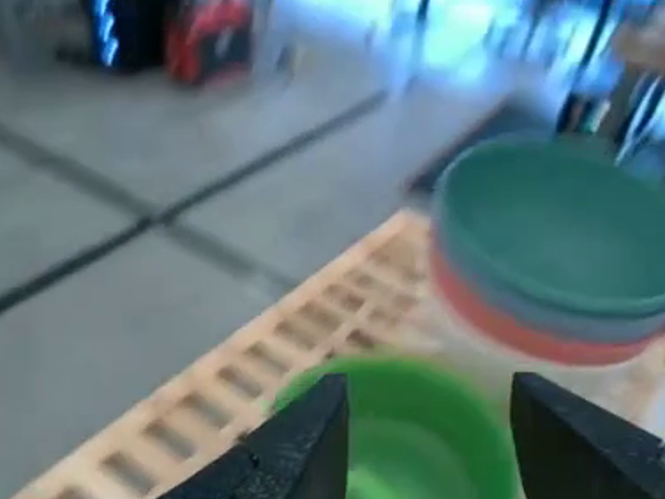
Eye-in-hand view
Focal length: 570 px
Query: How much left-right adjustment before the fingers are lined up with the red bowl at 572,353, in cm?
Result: right: 9.1 centimetres
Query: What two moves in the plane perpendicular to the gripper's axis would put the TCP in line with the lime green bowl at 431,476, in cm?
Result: right: 1.5 centimetres, then down: 12.4 centimetres
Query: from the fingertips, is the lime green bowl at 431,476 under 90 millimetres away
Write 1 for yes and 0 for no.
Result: 0
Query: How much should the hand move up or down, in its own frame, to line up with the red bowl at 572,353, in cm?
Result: down: 7.3 centimetres
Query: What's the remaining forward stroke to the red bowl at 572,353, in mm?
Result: 176 millimetres
